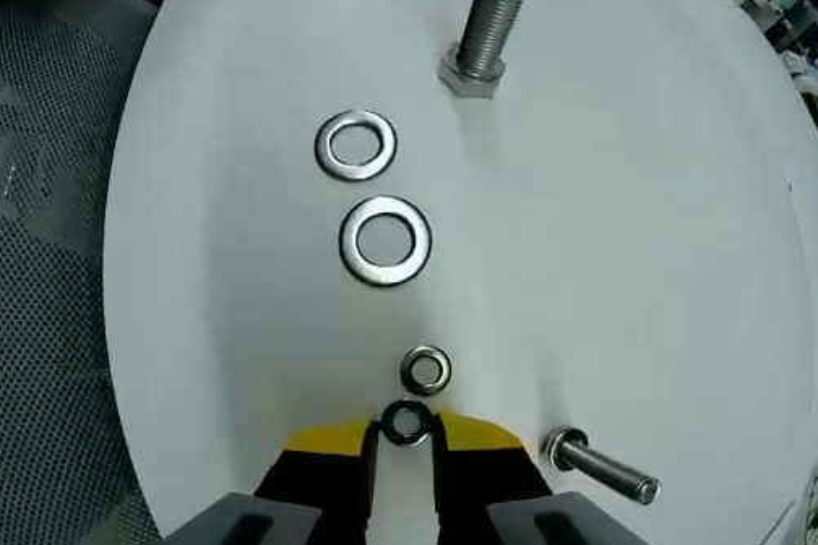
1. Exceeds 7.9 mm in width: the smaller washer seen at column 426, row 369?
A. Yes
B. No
A.
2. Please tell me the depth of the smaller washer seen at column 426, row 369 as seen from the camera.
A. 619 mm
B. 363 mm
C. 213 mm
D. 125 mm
D.
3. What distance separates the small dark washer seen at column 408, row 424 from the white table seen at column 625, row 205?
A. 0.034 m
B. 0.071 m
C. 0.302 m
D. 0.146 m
D.
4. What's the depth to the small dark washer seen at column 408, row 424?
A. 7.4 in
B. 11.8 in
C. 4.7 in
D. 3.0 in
C.
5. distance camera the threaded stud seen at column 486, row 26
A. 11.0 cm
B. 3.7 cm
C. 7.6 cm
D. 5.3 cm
A.
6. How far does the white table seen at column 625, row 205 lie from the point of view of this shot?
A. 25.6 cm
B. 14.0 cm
B.
